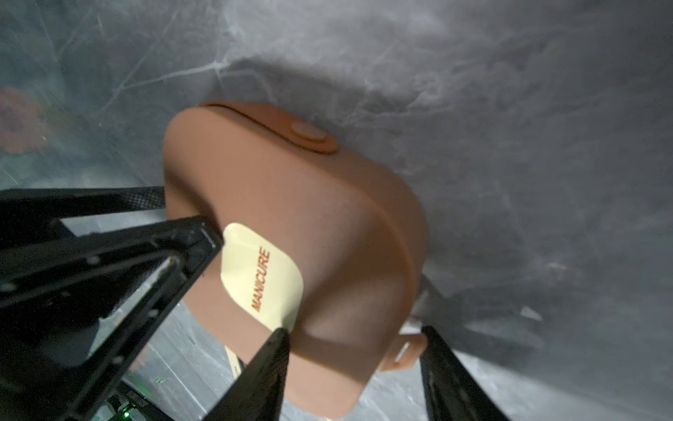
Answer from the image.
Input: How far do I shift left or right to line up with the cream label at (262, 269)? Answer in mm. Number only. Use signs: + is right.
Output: -30
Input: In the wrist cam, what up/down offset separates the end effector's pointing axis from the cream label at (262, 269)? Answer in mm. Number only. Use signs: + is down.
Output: -30
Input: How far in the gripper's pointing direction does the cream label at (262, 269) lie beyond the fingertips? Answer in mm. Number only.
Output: 6
